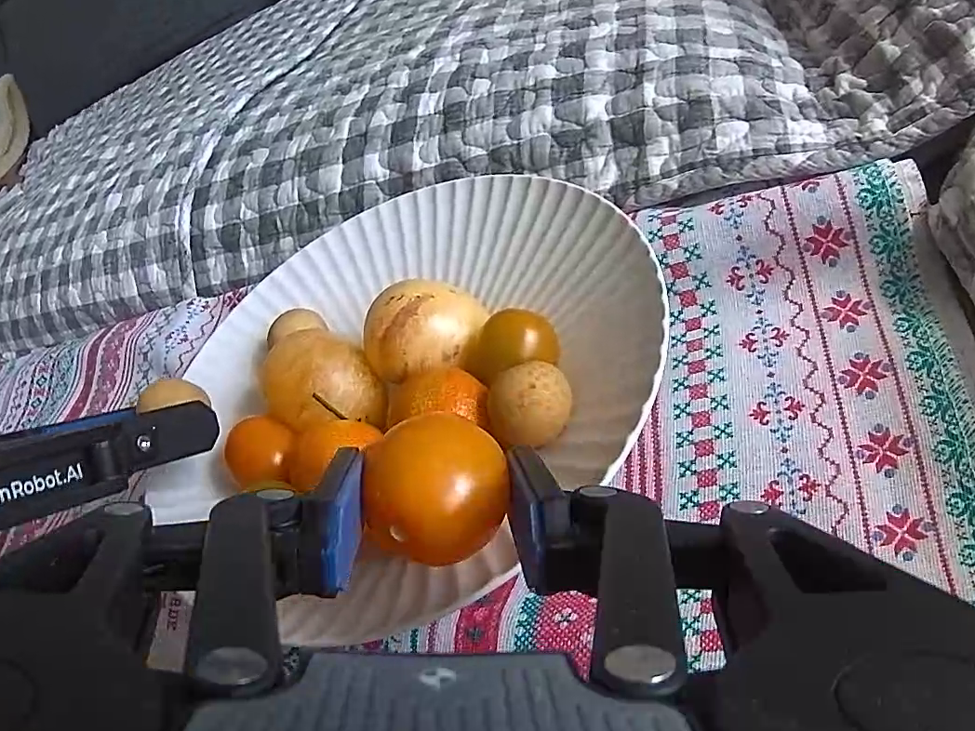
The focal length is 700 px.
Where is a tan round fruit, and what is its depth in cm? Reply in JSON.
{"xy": [421, 323], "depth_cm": 23.6}
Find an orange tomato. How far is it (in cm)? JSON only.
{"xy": [437, 474], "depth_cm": 12.8}
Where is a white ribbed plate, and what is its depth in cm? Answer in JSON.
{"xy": [514, 239], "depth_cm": 27.9}
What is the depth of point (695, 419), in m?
0.211
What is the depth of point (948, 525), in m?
0.144
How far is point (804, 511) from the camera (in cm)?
17.0
